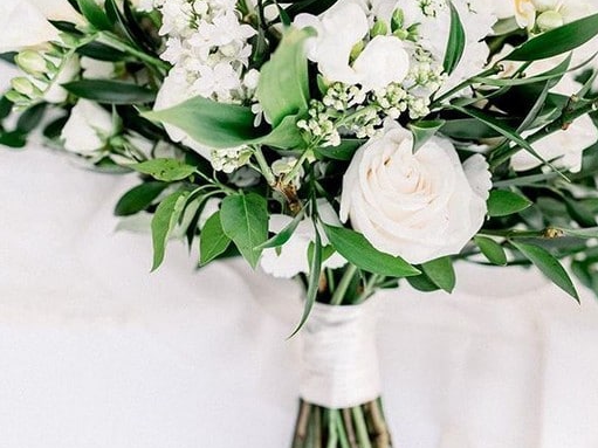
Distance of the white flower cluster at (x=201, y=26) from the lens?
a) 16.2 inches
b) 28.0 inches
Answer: b
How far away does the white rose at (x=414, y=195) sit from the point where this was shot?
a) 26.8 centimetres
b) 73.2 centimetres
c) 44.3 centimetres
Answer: b
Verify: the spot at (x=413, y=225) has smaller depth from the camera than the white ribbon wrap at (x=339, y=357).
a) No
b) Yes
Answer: b
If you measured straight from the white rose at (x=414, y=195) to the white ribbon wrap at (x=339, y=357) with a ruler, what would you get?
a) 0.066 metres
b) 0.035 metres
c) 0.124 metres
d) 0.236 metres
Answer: d
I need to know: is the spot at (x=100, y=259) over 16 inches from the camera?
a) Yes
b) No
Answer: a
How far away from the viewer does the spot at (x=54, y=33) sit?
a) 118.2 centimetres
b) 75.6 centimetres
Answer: b
